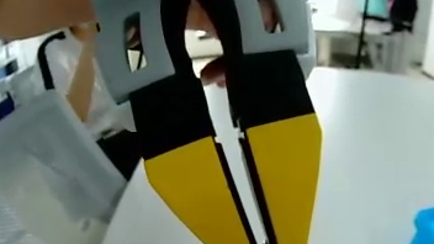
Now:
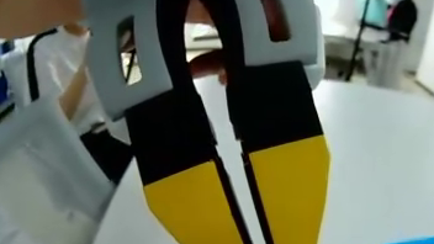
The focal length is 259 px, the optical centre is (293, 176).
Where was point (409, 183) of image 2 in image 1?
[433, 157]
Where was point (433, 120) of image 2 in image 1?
out of view
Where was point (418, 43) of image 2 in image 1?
[422, 33]
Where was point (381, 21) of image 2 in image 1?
[383, 13]
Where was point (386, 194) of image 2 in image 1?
[411, 168]
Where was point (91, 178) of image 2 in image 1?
[102, 171]
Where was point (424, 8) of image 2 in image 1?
out of view
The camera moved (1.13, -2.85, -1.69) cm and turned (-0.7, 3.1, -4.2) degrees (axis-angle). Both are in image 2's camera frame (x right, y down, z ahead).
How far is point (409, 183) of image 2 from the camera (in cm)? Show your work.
Same point in image 1: (433, 157)
Lens distortion: too large to triangulate
Depth by eye ≈ 38.7 cm
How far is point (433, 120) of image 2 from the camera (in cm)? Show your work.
Same point in image 1: out of view, so can't triangulate
Depth by eye ≈ 62.4 cm
